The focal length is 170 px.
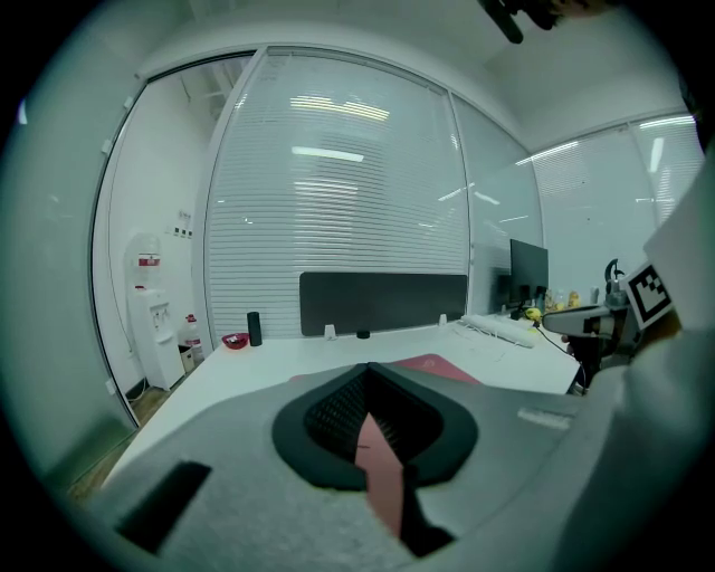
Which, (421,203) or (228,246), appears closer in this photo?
(228,246)

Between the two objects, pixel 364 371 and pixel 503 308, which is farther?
pixel 503 308

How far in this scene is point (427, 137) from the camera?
0.698 meters

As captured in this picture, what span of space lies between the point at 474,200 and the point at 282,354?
1189 millimetres

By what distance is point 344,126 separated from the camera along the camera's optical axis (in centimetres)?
58.0

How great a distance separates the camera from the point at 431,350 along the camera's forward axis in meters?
0.529

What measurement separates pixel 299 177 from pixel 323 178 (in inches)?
3.55

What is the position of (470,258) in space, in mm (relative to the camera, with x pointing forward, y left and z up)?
(827, -595, 134)

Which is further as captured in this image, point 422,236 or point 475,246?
point 475,246

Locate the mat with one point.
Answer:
(441,365)

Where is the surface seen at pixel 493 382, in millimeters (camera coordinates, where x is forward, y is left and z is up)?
(324, -329, -251)

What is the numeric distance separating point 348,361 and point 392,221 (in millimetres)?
561

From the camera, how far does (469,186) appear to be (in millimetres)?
797

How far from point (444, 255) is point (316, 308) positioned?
638 millimetres

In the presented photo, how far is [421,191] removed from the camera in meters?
0.712

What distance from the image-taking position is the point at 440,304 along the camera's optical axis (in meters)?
0.753

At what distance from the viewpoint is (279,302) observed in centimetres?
58.7

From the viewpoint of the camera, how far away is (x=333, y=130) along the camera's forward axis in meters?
0.569
